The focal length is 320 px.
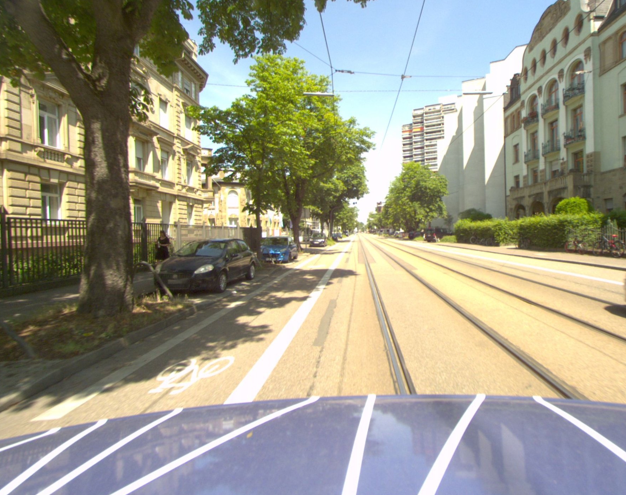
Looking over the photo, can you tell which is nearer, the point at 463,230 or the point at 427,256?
the point at 427,256

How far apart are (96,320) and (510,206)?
3336cm

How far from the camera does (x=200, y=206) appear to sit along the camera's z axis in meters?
31.5

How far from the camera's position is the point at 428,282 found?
31.1 feet

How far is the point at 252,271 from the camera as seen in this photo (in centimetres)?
1205

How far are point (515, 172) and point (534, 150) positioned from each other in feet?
14.4

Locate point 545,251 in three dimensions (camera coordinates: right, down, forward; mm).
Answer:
(14216, 291, 17397)

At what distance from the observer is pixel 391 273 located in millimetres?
11839

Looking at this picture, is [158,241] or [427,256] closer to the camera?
[158,241]

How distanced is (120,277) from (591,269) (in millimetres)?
14680

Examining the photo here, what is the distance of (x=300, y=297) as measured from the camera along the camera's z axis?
347 inches

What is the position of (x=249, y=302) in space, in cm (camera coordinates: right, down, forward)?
(-151, 140, 878)

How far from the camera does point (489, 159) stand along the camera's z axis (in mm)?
39888

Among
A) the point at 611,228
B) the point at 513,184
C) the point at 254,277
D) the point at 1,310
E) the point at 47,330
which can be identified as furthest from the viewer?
the point at 513,184

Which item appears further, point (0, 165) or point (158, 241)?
point (0, 165)

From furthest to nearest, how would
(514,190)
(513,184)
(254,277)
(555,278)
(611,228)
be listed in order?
1. (513,184)
2. (514,190)
3. (611,228)
4. (254,277)
5. (555,278)

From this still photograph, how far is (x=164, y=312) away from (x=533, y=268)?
41.5ft

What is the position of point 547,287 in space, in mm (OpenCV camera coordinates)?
(6400, 1105, 7802)

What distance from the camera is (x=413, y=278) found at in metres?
10.3

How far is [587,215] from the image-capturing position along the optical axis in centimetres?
1611

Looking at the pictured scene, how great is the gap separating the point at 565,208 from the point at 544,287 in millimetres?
13118

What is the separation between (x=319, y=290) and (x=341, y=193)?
39531mm

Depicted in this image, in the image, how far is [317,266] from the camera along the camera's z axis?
1645cm
